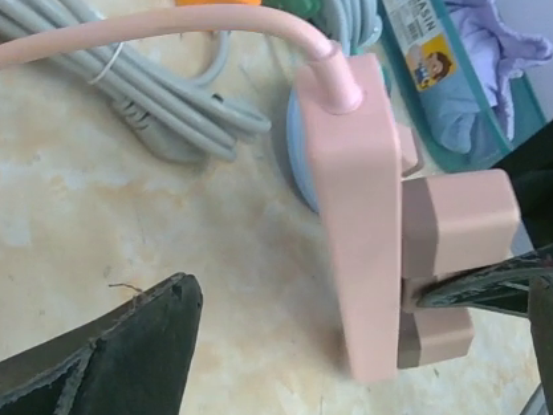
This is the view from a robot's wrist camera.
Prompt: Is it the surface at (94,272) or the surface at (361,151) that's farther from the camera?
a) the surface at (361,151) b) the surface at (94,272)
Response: b

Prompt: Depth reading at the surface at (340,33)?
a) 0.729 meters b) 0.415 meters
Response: b

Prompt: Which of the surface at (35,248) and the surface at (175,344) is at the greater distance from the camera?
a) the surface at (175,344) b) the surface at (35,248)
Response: b

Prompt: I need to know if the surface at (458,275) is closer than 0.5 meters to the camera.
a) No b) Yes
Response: b

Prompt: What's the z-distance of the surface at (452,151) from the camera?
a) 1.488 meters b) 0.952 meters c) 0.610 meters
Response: c

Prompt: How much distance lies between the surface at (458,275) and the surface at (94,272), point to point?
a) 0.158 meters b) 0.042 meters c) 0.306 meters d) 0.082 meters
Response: a

